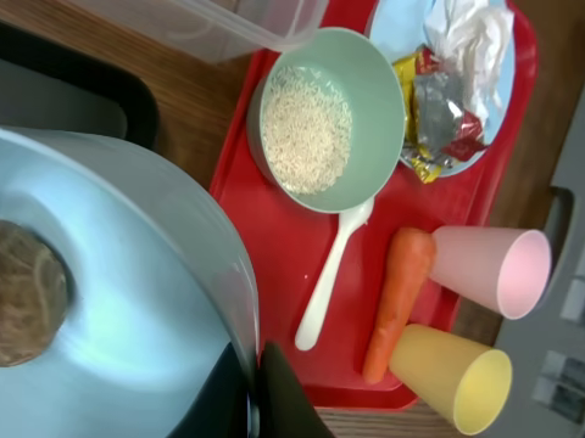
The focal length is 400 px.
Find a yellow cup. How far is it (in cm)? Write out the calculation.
Location: (455, 370)
Opposite edges: (437, 411), (462, 339)
Apparent size = √((462 − 437)² + (411 − 339)²) = 76 px
Real size ≈ 6.4 cm
Depth = focal length × real size / apparent size = 400 × 6.4 / 76 = 33.7 cm
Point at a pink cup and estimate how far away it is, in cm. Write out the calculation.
Location: (492, 262)
Opposite edges: (488, 306), (493, 227)
Apparent size = √((493 − 488)² + (306 − 227)²) = 79 px
Real size ≈ 6.6 cm
Depth = focal length × real size / apparent size = 400 × 6.6 / 79 = 33.4 cm
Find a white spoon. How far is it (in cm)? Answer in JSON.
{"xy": [313, 323], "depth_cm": 32.8}
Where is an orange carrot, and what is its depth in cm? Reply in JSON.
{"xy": [411, 250], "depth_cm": 33.4}
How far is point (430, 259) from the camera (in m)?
0.335
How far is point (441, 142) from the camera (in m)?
0.290
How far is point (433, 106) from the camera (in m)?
0.294
